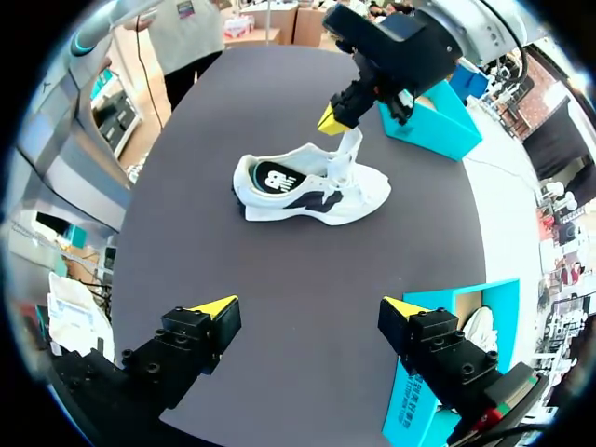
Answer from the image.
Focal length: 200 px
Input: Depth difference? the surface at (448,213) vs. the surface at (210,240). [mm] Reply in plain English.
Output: The surface at (448,213) is 96 mm farther back.
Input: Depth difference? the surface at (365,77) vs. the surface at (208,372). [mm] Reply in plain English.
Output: The surface at (365,77) is 86 mm farther back.
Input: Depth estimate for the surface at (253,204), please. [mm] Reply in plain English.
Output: Depth: 300 mm.
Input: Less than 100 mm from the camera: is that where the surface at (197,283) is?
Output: no
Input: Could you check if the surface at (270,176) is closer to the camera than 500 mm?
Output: yes
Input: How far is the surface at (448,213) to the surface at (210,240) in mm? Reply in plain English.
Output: 562 mm or so.
